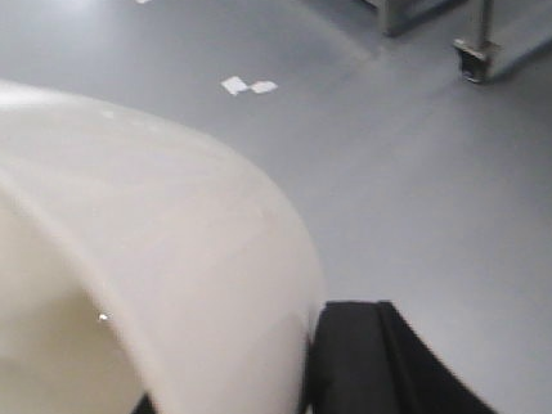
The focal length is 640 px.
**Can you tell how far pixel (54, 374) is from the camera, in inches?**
7.8 inches

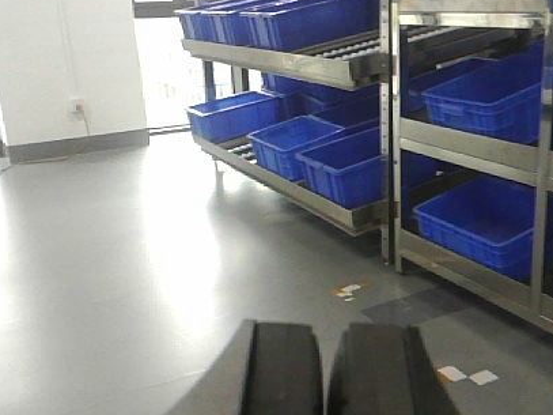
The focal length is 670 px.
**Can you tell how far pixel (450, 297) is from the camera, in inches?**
84.5 inches

